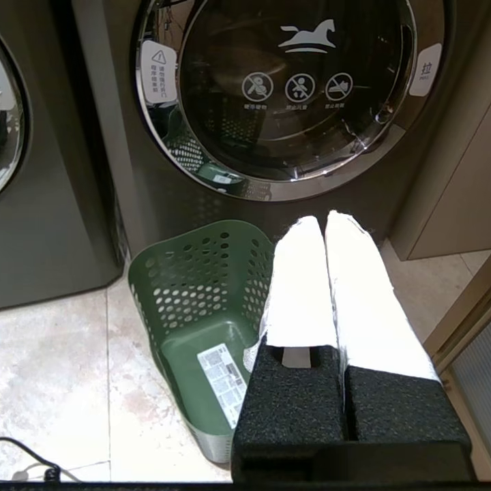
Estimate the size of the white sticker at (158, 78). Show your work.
Real size ≈ 9.1 cm
Opposite edges: (158, 43), (159, 103)
Apparent size = √((159 − 158)² + (103 − 43)²) = 60 px
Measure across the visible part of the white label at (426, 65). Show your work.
Real size ≈ 8.9 cm
Opposite edges: (419, 96), (432, 45)
Apparent size = √((432 − 419)² + (96 − 45)²) = 53 px
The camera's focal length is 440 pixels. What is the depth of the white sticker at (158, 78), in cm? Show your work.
Distance from the camera = focal length × real size / apparent size = 440 × 9.1 / 60 = 66.7 cm
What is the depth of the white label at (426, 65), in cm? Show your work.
Distance from the camera = focal length × real size / apparent size = 440 × 8.9 / 53 = 73.9 cm
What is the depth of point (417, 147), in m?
0.928
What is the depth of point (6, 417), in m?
0.875
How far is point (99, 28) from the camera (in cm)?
60.3
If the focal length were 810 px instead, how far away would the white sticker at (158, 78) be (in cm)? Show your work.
Distance from the camera = focal length × real size / apparent size = 810 × 9.1 / 60 = 122.8 cm
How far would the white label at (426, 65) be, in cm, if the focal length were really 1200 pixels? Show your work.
Distance from the camera = focal length × real size / apparent size = 1200 × 8.9 / 53 = 201.5 cm
